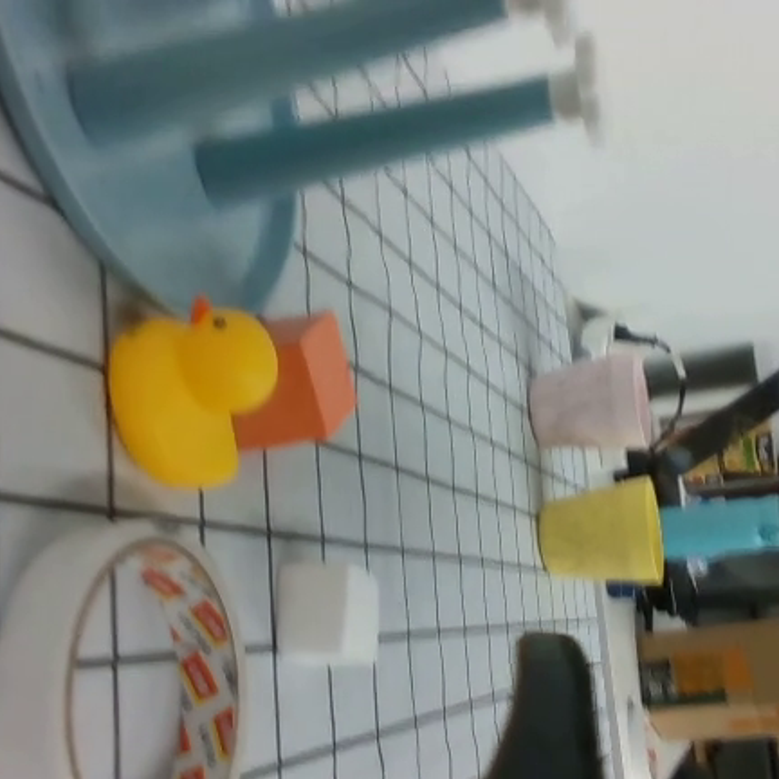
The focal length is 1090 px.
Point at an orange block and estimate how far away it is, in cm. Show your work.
Location: (302, 377)
Edge pixels: (282, 317), (299, 442)
Size in the image = √((299 − 282)² + (442 − 317)²) = 126 px
True size ≈ 4.4 cm
Distance = focal length × true size / size in the image = 1090 × 4.4 / 126 = 38.1 cm
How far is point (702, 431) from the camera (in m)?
1.89
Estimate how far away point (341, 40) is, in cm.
29.8
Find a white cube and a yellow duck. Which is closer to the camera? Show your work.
White cube: pixel (330, 612), depth ≈ 39.3 cm
Yellow duck: pixel (186, 386), depth ≈ 31.4 cm
Compare the depths: 31.4 < 39.3
Closer to the camera: yellow duck
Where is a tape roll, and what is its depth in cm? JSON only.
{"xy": [114, 693], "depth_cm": 29.9}
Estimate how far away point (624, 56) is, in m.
0.77
